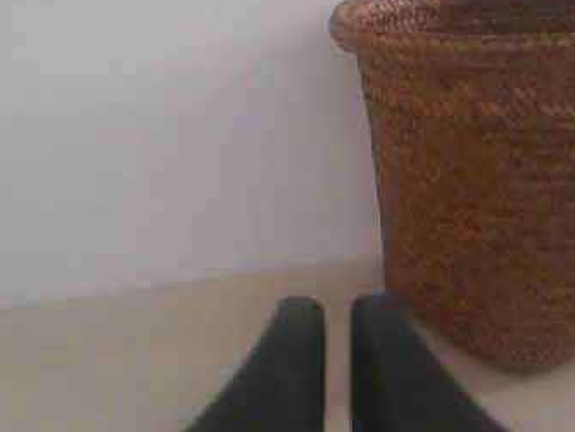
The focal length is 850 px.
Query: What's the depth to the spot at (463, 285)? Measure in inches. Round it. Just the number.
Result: 22
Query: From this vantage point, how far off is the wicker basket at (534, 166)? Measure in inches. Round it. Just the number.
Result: 19
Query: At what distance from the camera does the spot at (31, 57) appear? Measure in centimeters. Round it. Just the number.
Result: 63
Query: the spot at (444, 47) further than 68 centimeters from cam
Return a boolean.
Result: false
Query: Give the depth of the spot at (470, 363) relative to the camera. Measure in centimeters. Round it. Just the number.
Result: 57
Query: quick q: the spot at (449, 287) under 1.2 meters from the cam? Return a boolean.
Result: true
